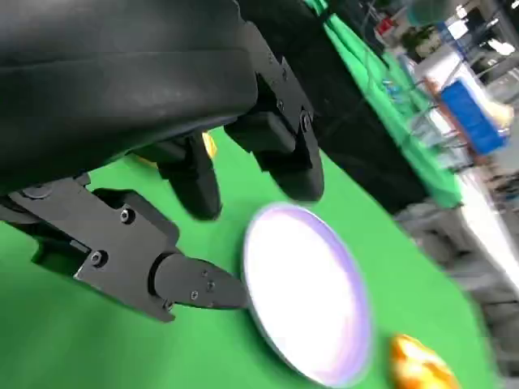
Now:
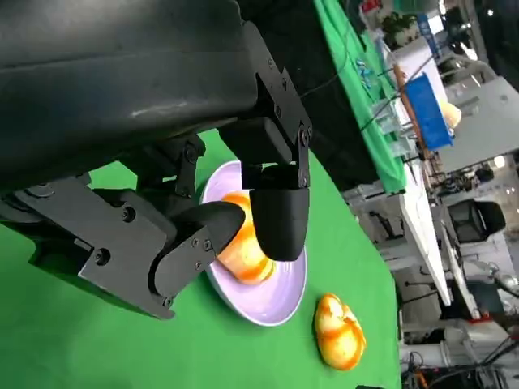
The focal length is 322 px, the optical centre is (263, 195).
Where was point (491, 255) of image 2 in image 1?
out of view
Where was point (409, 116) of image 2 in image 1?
[450, 124]
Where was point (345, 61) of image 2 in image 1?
[370, 83]
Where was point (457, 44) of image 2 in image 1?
[484, 43]
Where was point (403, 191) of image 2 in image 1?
[460, 204]
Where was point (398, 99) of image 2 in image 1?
[434, 109]
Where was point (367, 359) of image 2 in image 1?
out of view
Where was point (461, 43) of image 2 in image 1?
[491, 40]
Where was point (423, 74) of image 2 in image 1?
[456, 79]
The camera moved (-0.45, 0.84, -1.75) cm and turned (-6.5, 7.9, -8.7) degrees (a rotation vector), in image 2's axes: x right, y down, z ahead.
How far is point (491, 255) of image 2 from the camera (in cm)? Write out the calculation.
In image 1: out of view, so can't triangulate
Estimated depth ~ 353.9 cm
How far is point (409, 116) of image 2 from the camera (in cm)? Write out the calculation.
In image 1: (450, 124)
Lens distortion: small
With the camera's turn undone = (450, 124) rotated by (6.5, -7.9, 8.7) degrees = (409, 116)
Disparity in x = 409 - 409 = 0 px, too small to triangulate
Estimated depth ~ 98.5 cm
